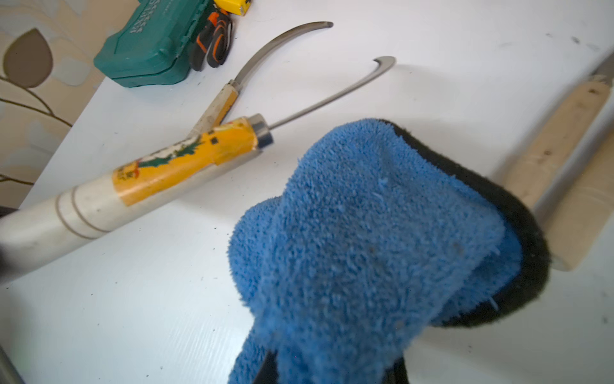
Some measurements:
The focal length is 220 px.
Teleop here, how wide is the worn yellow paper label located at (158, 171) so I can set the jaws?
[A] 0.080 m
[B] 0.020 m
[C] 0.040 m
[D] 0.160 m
[B] 0.020 m
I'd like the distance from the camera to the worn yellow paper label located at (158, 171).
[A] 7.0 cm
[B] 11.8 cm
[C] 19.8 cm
[B] 11.8 cm
